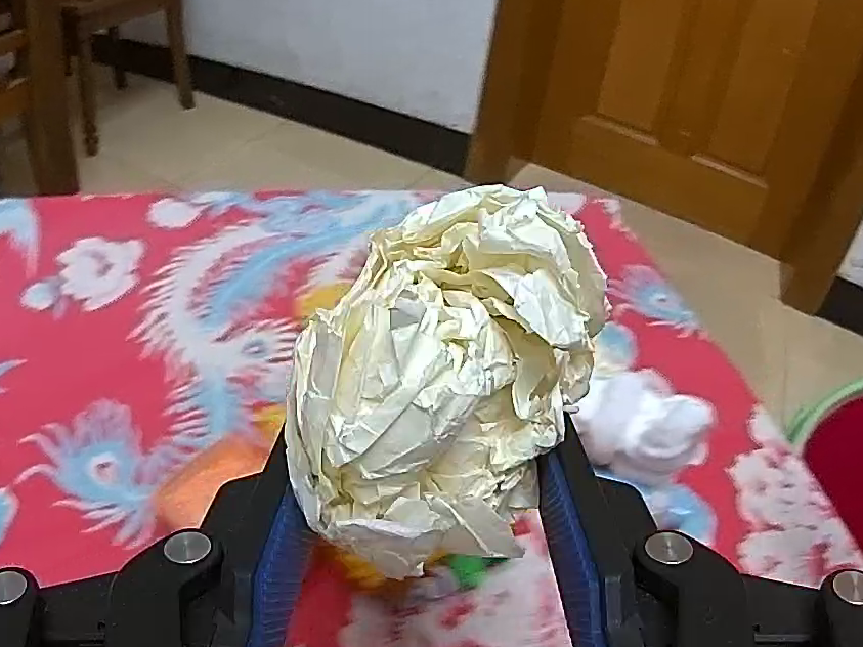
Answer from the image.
Taking the red floral cloth at (31, 364) as the fixed target, in which direction, right or left, must the cream crinkled wrapper travel within the frame?
Answer:
left
Tell me: is the red floral cloth at (31, 364) closer to or farther from the camera than the cream crinkled wrapper?
Answer:
farther
Is the cream crinkled wrapper too wide for the jaws at an opening of 2 cm? (yes/no)
Answer:
yes
